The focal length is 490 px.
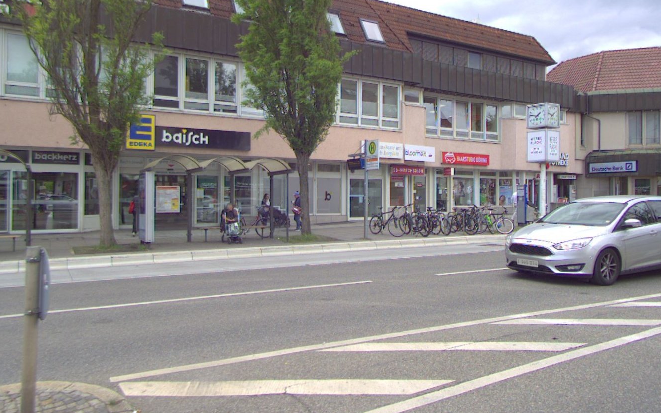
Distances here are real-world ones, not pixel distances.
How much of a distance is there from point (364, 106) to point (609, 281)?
17.5 meters

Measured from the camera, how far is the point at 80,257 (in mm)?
11732

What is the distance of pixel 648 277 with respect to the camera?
28.7ft

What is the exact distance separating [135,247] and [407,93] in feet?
62.4

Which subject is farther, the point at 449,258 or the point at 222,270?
the point at 449,258

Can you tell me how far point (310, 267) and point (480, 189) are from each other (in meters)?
24.6

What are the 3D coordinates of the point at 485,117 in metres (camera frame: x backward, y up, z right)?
(-31.26, 5.40, 9.74)

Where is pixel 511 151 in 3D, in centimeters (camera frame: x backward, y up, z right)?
(-3058, 329, 1113)

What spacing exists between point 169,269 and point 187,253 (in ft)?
9.94

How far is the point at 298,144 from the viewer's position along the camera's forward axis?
1656cm

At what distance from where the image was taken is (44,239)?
51.3ft

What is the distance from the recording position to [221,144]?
20286mm

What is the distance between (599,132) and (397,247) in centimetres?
2673

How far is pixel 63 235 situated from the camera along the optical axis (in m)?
16.6

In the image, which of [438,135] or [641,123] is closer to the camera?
[438,135]

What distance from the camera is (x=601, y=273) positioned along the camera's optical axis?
8781 mm

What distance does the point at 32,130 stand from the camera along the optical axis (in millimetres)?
16852

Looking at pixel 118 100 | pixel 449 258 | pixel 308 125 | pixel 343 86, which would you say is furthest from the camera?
pixel 343 86

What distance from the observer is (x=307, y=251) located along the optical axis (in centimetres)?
1353

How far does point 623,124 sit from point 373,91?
19451mm

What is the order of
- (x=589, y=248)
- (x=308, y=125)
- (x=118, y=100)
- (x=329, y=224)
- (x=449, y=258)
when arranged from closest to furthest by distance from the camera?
(x=589, y=248), (x=449, y=258), (x=118, y=100), (x=308, y=125), (x=329, y=224)

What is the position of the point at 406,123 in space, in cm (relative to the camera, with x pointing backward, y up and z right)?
(-2633, 429, 406)

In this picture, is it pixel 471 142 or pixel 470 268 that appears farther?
pixel 471 142
